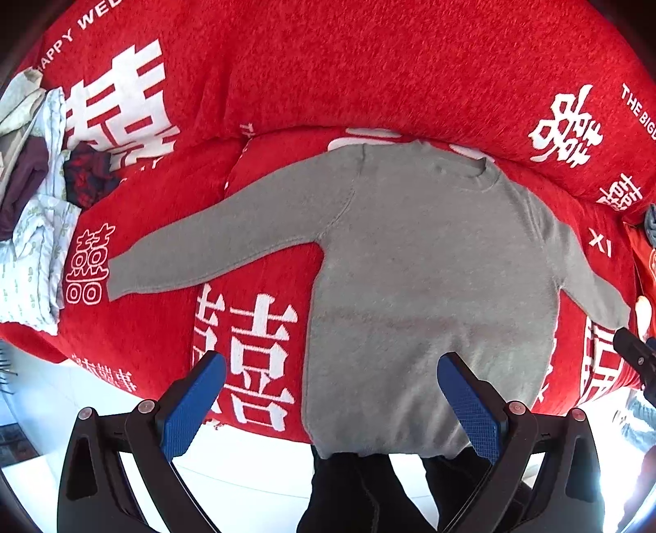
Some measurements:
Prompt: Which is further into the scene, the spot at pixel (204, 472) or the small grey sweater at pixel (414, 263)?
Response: The spot at pixel (204, 472)

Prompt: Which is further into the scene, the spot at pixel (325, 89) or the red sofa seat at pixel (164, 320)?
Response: The red sofa seat at pixel (164, 320)

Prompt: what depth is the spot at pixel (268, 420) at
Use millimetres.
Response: About 325 millimetres

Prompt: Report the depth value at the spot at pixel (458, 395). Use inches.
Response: About 3.6 inches

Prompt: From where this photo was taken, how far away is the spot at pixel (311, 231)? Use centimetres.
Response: About 34.6 centimetres

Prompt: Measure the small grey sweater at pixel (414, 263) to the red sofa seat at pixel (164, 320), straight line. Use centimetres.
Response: About 39.5 centimetres

